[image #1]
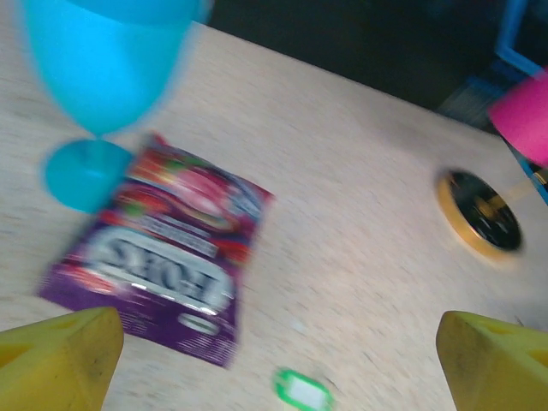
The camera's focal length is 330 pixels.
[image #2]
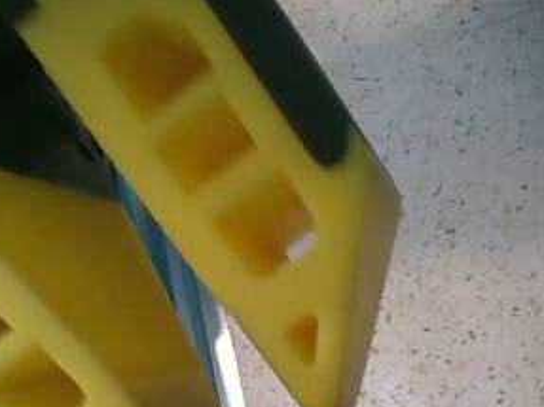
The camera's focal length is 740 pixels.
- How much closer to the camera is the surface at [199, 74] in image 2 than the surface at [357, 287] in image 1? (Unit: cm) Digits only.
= 24.1
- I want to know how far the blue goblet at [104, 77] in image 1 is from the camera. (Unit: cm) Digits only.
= 15.8
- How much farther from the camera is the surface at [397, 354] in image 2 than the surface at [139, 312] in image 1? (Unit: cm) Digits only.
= 7.8
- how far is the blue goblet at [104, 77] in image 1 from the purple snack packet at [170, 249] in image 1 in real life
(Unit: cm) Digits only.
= 12.2
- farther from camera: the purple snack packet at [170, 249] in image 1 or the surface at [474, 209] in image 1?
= surface at [474, 209] in image 1
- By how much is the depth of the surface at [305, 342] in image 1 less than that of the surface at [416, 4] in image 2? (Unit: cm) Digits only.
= 9.7
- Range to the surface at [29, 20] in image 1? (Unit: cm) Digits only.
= 14.3
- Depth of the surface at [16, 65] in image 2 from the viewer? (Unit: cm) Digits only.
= 12.7
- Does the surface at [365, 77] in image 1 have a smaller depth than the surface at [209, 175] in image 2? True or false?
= false
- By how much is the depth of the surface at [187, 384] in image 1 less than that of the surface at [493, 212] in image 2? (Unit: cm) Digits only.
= 8.1
